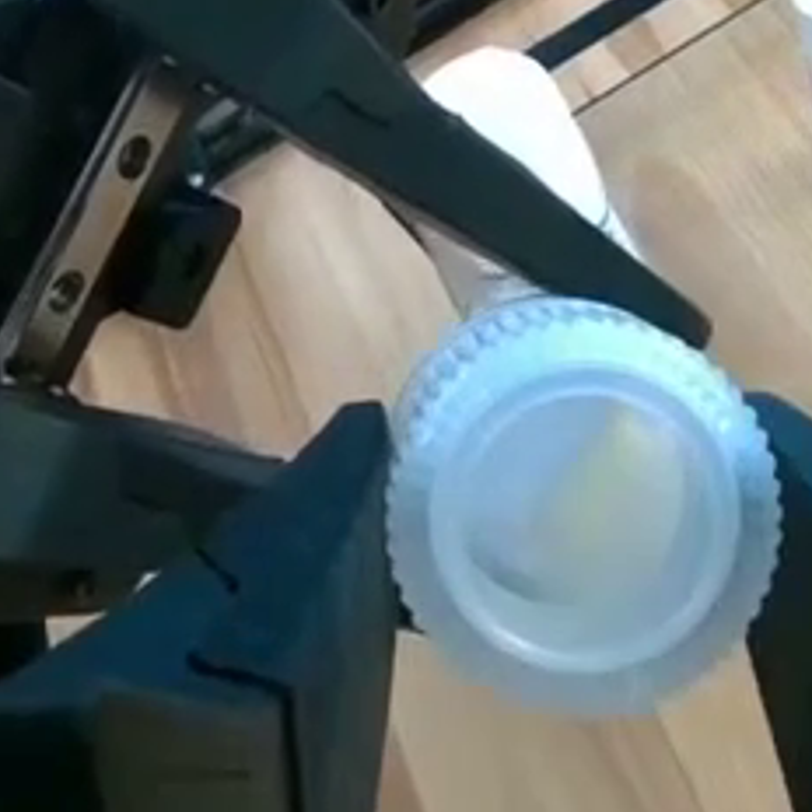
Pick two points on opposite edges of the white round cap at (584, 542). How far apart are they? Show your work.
Real span ≈ 3.4 cm
Edge pixels: (584, 302), (584, 712)
Span in the image = 712 - 302 = 410 px
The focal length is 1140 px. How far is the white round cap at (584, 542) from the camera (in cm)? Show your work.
Distance from the camera = focal length × real span / span in the image = 1140 × 3.4 / 410 = 9.5 cm
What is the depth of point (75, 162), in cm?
14.2
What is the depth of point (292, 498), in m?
0.082
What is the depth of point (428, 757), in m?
0.289
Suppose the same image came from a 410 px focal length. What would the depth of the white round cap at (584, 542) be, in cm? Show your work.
Distance from the camera = focal length × real span / span in the image = 410 × 3.4 / 410 = 3.4 cm
